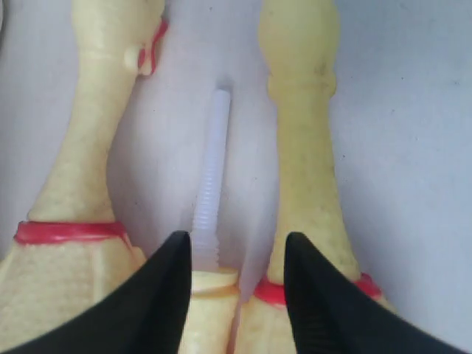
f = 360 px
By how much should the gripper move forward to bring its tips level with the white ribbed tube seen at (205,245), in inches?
around 2.7in
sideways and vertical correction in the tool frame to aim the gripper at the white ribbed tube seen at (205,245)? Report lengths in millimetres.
18mm left and 40mm down
